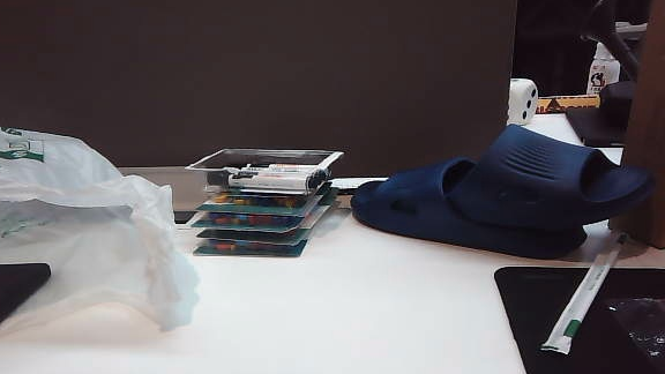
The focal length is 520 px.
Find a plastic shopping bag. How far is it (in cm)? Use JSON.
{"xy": [16, 195], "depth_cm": 45.1}
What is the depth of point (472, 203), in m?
0.550
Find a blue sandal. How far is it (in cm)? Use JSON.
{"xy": [540, 181], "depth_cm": 50.7}
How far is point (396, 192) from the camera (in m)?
0.617
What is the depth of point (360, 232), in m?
0.637
